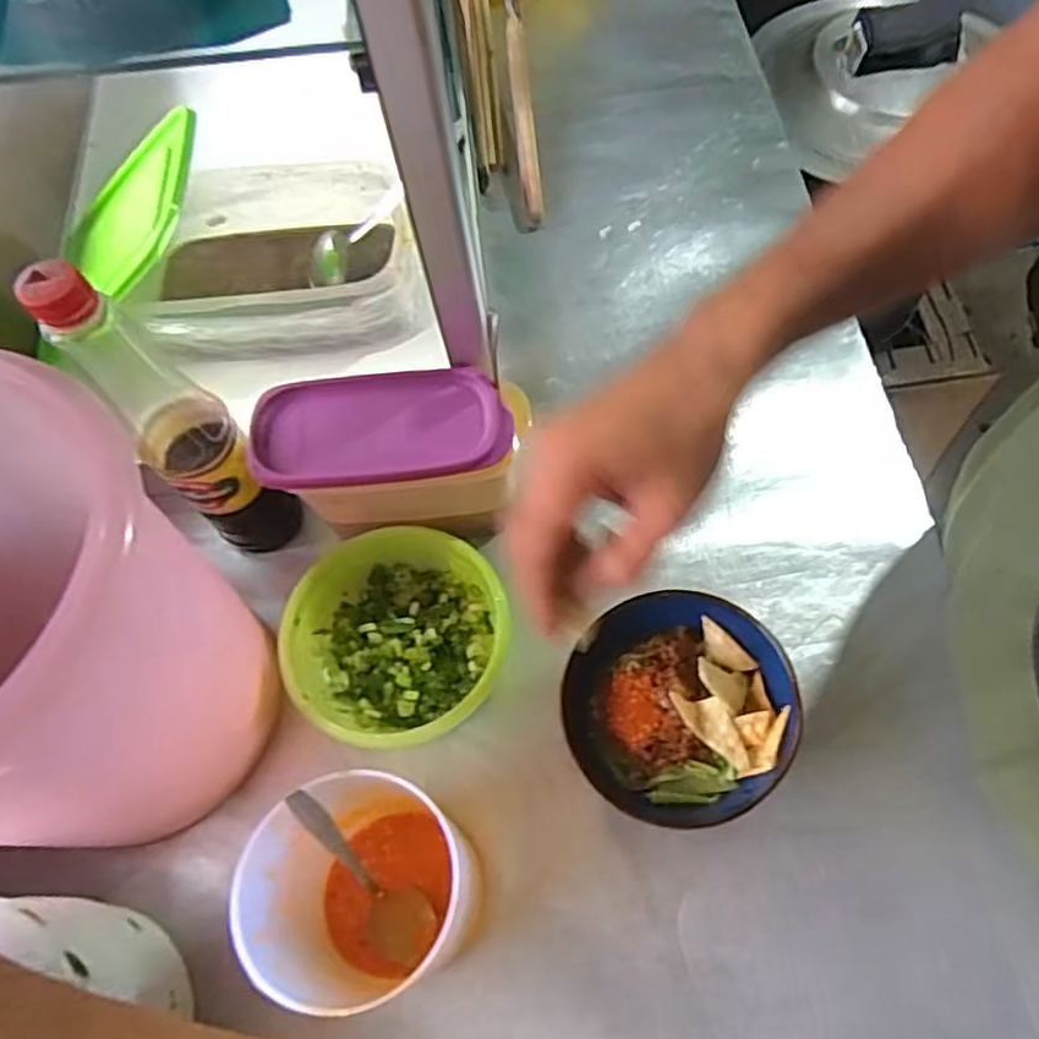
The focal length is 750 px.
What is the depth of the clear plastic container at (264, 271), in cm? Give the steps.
Edge pixels: (135, 310), (420, 291)
True size ≈ 24.9 cm
Size in the image = √((420 − 135)² + (310 − 291)²) = 286 px
Distance from the camera = focal length × true size / size in the image = 750 × 24.9 / 286 = 65.3 cm
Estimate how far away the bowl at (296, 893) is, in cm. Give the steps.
Edge pixels: (228, 896), (480, 896)
True size ≈ 15.0 cm
Size in the image = 480 − 228 = 252 px
Distance from the camera = focal length × true size / size in the image = 750 × 15.0 / 252 = 44.6 cm
